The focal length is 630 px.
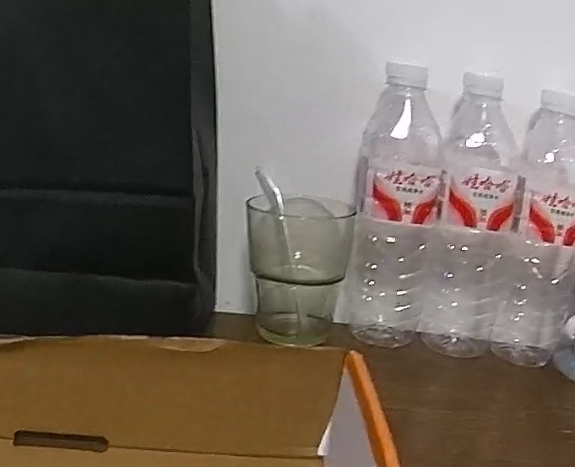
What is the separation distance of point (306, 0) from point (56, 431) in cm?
38.0

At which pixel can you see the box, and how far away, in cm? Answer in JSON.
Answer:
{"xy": [89, 381], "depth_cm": 32.8}

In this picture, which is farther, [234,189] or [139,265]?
[234,189]

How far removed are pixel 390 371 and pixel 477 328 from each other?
3.69 inches

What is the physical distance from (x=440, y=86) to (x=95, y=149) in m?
0.280

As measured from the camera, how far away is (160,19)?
0.391m

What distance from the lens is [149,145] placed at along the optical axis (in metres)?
0.412

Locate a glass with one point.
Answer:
(295, 271)

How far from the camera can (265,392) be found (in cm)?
33.4

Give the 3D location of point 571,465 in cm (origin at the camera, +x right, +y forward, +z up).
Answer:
(19.6, 37.0, -13.7)

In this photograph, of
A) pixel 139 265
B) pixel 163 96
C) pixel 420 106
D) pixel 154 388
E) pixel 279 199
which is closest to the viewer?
pixel 154 388

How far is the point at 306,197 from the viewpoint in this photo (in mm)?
540

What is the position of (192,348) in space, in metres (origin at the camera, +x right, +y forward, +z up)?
(-0.050, 0.326, -0.061)

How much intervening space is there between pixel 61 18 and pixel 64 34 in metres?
0.012

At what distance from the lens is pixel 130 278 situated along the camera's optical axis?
438 millimetres

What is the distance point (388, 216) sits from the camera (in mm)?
481

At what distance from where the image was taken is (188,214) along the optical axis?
0.421 metres

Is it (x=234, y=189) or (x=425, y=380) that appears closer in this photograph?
(x=425, y=380)

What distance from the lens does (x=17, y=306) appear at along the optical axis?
0.446m
